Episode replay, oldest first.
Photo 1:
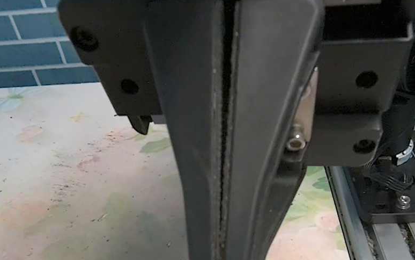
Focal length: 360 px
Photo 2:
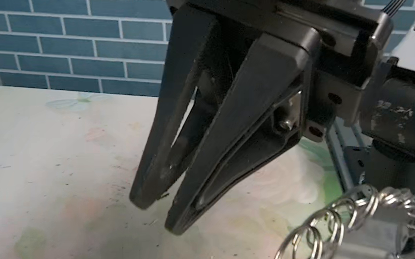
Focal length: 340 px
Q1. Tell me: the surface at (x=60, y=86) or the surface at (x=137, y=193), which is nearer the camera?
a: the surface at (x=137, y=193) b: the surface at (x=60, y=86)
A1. a

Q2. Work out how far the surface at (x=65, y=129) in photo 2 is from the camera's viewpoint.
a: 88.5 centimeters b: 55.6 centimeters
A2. b

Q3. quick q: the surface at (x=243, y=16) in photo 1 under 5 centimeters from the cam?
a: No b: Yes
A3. a

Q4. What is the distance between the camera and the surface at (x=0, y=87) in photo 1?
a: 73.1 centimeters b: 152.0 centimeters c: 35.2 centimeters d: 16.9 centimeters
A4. a

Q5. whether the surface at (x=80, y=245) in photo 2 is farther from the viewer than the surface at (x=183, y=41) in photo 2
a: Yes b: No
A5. a

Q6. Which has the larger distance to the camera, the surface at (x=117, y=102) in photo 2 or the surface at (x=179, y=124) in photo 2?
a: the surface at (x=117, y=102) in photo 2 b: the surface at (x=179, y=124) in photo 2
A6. a

